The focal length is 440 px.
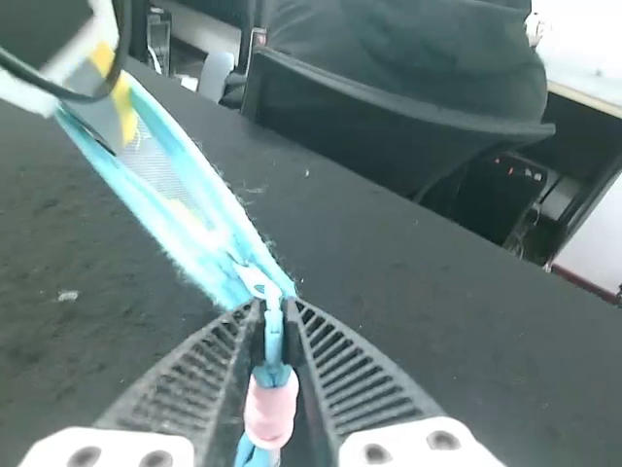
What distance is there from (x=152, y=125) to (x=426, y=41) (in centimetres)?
46.9

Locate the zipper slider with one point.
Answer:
[259, 284]

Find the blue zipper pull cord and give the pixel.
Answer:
[272, 343]

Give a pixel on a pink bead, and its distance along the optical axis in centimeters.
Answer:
(272, 407), 13.8 centimeters

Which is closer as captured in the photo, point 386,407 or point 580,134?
point 386,407

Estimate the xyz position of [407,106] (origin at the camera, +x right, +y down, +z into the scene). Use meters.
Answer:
(0.130, -0.157, 0.562)

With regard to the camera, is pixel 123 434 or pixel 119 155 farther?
pixel 119 155

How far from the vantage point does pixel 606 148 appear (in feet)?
4.451

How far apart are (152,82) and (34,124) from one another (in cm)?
17.7

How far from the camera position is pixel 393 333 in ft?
1.136

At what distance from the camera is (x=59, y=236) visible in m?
0.345

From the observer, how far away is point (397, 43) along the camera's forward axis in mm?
556

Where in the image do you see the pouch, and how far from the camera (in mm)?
(176, 209), 181 mm

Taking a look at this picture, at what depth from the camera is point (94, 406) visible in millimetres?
253

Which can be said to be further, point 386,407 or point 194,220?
point 194,220

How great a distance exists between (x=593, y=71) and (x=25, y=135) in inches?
72.94

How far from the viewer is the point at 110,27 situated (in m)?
0.140

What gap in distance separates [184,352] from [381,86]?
546 mm

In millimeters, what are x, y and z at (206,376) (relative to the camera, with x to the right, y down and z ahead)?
(-22, 32, 96)

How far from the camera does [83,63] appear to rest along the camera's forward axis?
0.137m

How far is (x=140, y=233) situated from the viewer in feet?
1.203
